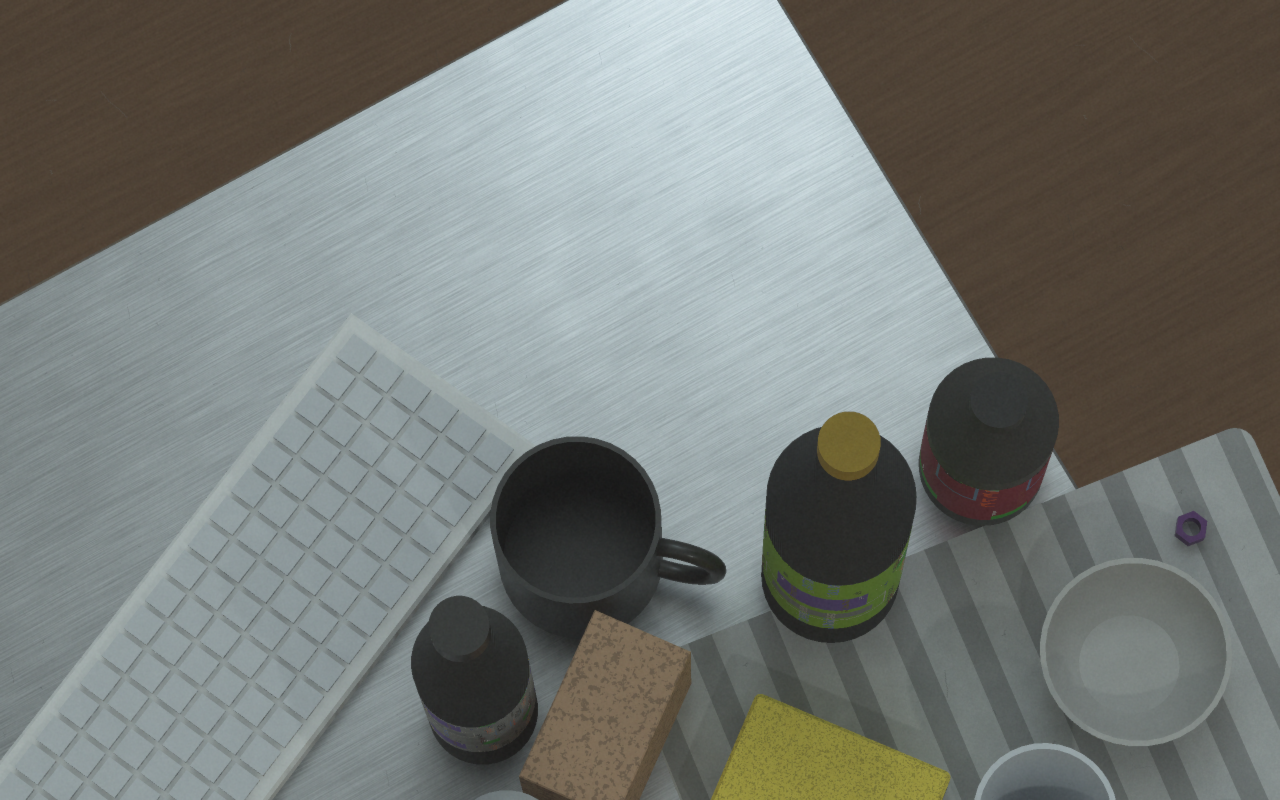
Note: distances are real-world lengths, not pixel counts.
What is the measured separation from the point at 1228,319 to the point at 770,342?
984mm

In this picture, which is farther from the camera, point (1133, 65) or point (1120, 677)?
point (1133, 65)

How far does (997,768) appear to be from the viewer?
212.3 centimetres

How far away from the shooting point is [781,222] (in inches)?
90.69

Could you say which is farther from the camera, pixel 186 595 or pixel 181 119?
pixel 181 119

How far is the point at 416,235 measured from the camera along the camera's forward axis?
2305 mm

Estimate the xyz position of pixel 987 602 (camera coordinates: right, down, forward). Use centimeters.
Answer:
(19.0, 11.1, 224.7)

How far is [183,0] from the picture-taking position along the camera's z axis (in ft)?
10.729

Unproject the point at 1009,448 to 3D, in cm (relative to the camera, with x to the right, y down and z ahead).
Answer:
(19.3, 2.5, 214.9)

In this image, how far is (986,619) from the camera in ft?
7.363

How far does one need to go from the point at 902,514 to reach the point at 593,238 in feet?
1.077

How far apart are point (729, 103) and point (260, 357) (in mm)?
301

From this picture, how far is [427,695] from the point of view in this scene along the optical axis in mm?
2092

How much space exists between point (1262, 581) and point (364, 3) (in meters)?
1.235

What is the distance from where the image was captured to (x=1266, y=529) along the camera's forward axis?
7.397 feet

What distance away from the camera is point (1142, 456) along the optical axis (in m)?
3.164

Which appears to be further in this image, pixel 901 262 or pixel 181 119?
pixel 181 119
